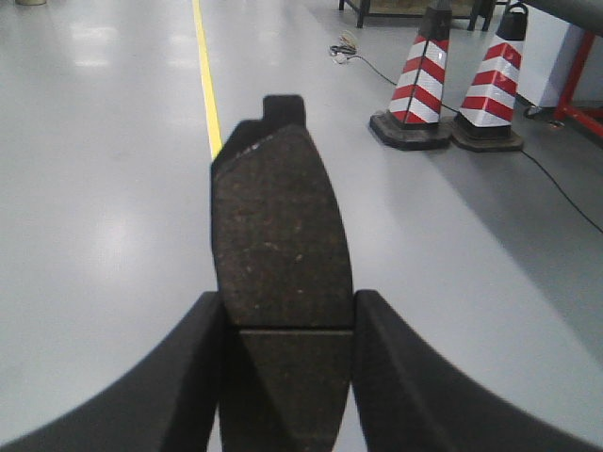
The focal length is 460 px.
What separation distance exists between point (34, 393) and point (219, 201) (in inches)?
49.99

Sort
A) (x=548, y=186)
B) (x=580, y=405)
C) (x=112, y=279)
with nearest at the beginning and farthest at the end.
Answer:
1. (x=580, y=405)
2. (x=112, y=279)
3. (x=548, y=186)

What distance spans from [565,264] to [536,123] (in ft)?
4.253

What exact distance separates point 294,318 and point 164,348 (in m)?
0.032

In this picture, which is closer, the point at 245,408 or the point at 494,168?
the point at 245,408

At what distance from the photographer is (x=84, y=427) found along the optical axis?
2.83 inches

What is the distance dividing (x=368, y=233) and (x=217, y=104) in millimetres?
1291

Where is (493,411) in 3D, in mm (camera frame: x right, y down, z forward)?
(33, 34, 76)

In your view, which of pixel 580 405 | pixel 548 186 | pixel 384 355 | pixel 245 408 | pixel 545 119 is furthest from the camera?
pixel 545 119

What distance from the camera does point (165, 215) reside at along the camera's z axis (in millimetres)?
1737

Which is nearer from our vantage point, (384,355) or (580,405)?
(384,355)

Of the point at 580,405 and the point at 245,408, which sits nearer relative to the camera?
the point at 245,408

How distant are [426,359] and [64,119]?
255.3 cm

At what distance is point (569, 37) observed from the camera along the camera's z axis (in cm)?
242.3

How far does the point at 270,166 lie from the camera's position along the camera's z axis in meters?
0.114

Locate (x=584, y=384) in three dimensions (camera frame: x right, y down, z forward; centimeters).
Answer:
(81.0, 49.3, 128.3)

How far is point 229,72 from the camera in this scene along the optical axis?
300.5cm

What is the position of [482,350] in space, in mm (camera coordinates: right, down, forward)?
(556, 419, 1351)

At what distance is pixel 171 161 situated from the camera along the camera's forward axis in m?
2.057

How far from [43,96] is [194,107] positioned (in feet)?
2.661

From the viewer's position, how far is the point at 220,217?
0.114 metres

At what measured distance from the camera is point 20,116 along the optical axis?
2.326 meters

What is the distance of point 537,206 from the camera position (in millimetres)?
2002
